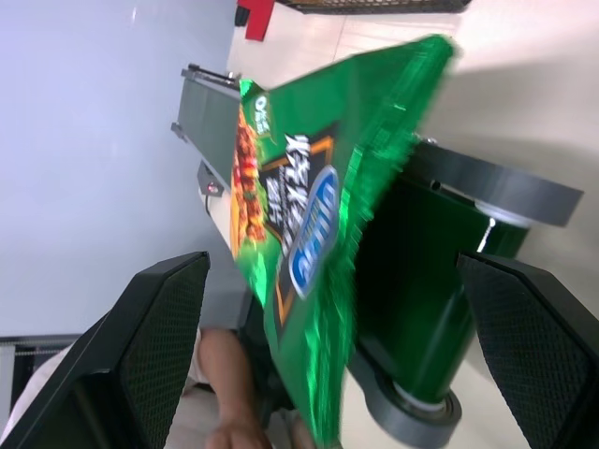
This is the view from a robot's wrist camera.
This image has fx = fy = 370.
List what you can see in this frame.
A shiny green packet with a blue oval logo, two dark gripper fingers, green conveyor belts, part of a person's arm and hand, a red object and the edge of a basket.

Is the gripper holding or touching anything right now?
It doesn't look like it's holding anything; the fingers are open with a gap between them.

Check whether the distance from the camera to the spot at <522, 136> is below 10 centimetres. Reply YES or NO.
NO

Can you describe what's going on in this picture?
A wrist or gripper camera looks down past two open dark fingers at a shiny packaged product near a conveyor, with a person's arm at the lower left.

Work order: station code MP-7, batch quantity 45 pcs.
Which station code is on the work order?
The station code is MP-7.

